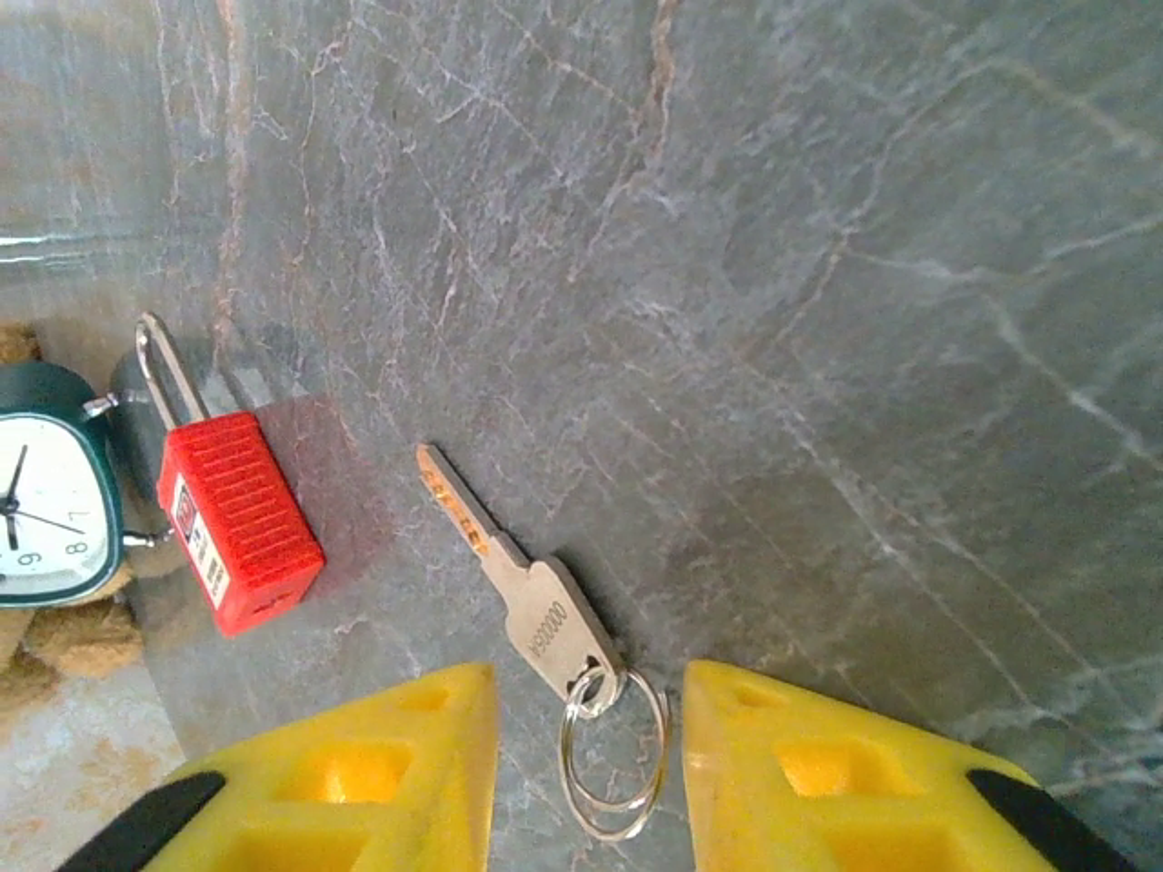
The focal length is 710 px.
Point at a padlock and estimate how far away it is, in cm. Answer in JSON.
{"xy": [224, 495], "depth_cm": 16.7}
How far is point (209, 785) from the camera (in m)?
0.06
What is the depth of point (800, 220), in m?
0.07
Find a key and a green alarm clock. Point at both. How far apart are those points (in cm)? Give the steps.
Key: pixel (555, 631), depth ≈ 10.6 cm
Green alarm clock: pixel (62, 527), depth ≈ 27.8 cm
Gap in the image plane ≈ 20.3 cm
Depth gap = 27.8 - 10.6 = 17.2 cm
Straight-line distance = √(gap in the image plane² + depth gap²) = √(20.3² + 17.2²) = 26.6 cm
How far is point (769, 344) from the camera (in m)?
0.07
